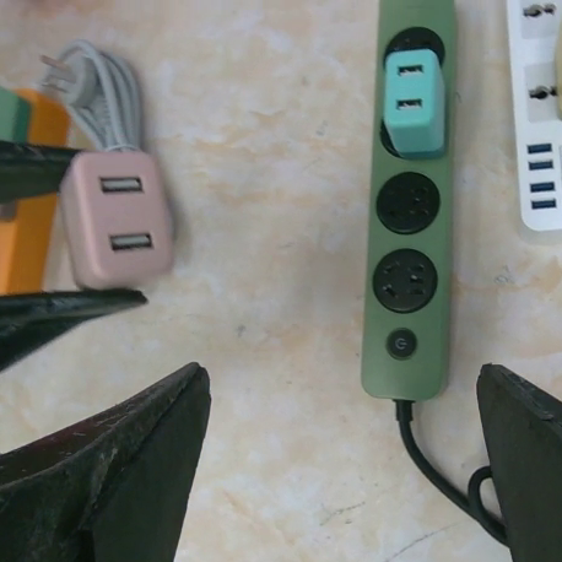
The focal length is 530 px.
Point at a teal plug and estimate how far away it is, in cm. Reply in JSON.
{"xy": [412, 101], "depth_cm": 26.3}
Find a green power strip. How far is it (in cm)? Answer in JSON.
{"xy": [412, 187], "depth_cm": 30.3}
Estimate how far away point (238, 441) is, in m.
0.345
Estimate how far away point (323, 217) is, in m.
0.348
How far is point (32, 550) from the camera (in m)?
0.066
